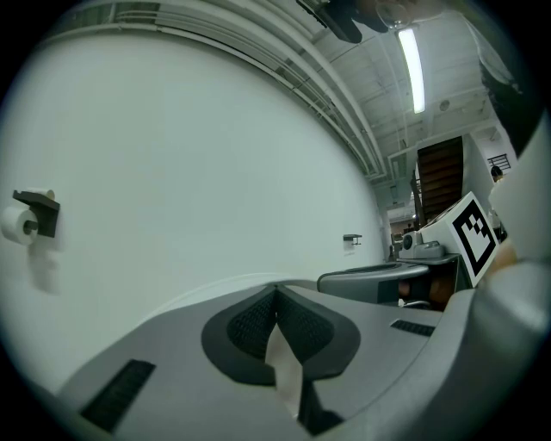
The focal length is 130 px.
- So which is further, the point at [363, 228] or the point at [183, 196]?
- The point at [363, 228] is further.
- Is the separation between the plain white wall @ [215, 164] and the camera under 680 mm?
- yes
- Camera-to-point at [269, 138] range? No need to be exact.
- It's 678 mm away.
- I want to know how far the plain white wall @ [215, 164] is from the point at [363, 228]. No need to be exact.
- Looks like 1902 mm.
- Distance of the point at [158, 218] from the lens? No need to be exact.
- Maybe 302 mm.
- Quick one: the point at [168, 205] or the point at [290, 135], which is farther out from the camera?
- The point at [290, 135], I'd say.
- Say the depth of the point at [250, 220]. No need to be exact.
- Estimated at 502 mm.
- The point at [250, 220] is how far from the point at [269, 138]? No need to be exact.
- The distance is about 511 mm.
